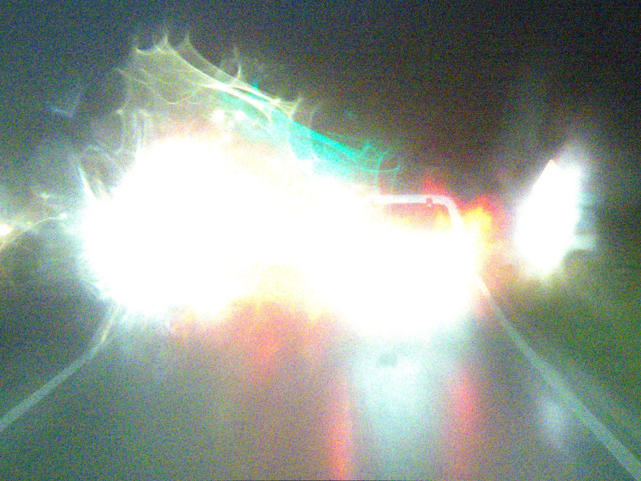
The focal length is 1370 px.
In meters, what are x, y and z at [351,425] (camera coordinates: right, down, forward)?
(0.36, 2.17, 16.23)

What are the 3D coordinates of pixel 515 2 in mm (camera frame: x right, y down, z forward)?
(4602, -5587, 32476)

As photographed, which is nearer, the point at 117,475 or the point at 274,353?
the point at 117,475

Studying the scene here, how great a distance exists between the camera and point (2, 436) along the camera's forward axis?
9790 mm

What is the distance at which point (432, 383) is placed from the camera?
16.3 metres

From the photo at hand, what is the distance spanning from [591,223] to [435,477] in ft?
57.6

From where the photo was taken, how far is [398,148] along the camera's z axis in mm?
16337

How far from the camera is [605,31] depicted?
3219cm

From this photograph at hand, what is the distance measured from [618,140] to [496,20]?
4032mm

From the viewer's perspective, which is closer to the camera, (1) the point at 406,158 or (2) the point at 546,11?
(1) the point at 406,158

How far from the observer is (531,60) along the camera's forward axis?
3267cm

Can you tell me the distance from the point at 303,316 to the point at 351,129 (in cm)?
228

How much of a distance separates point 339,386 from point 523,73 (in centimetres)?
1782

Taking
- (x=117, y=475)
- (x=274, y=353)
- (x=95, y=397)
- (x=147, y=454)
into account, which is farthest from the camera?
(x=274, y=353)

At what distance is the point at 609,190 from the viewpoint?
32496 millimetres

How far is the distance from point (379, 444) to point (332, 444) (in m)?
0.57

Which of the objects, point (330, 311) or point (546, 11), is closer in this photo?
point (330, 311)

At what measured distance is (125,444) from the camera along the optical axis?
8916 mm

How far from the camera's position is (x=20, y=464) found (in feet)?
29.0

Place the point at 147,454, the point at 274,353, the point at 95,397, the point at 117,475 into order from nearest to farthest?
the point at 117,475 < the point at 147,454 < the point at 95,397 < the point at 274,353

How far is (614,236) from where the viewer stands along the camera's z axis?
3246 centimetres

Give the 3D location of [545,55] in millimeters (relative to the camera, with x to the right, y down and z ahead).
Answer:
(5333, -4350, 32547)

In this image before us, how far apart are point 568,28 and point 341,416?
18422 mm
